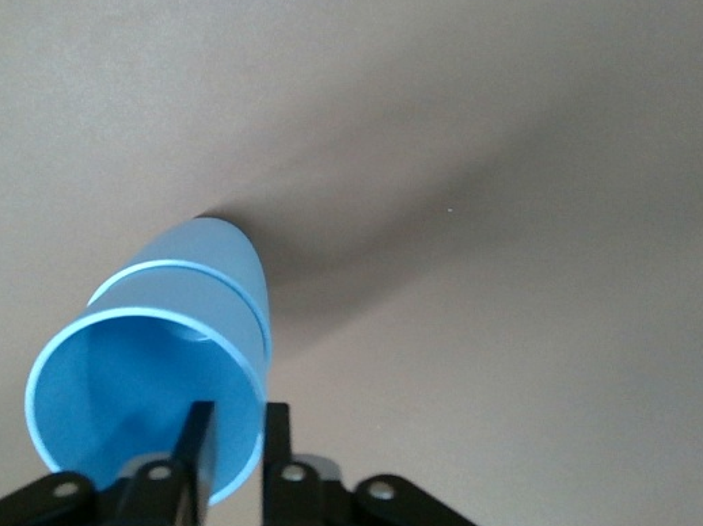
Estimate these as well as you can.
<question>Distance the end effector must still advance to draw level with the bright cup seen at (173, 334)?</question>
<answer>10.3 centimeters</answer>
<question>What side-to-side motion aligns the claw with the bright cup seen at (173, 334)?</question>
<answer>4.1 centimeters to the left</answer>
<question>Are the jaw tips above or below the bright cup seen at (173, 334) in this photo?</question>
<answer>below</answer>
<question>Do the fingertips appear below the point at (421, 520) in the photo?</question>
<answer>no</answer>
